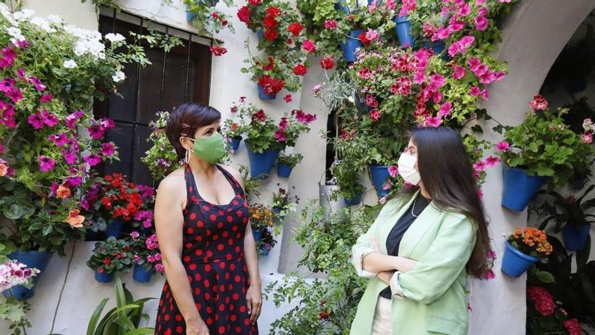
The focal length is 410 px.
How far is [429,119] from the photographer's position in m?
2.34

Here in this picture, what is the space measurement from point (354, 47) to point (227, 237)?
191cm

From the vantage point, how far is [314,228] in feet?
8.52

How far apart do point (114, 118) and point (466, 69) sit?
2162 millimetres

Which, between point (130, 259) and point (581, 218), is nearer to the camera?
point (130, 259)

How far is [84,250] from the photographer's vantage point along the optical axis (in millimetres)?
2285

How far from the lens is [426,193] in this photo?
157 cm

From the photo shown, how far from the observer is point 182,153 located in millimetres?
1860

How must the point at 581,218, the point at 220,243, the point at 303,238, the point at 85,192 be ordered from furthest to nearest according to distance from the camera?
the point at 581,218
the point at 303,238
the point at 85,192
the point at 220,243

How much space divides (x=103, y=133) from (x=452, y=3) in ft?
7.04

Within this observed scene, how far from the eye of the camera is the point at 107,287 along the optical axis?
2.35 m

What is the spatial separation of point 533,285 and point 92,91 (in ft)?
11.4

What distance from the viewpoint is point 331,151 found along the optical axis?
358 centimetres

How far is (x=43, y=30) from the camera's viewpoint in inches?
77.1

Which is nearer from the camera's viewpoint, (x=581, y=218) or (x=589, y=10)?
(x=589, y=10)

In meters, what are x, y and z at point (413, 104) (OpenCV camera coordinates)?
(0.73, -0.40, 2.57)

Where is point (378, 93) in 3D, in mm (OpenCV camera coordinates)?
(535, -493, 2688)

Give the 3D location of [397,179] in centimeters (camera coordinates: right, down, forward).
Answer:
(64, 7, 259)

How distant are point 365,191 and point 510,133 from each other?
1099 millimetres

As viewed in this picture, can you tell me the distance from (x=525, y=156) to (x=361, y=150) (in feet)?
3.22

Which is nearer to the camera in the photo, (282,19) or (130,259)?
(130,259)

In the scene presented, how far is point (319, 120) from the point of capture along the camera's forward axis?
335cm

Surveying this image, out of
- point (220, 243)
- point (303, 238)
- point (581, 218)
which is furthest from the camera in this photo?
point (581, 218)
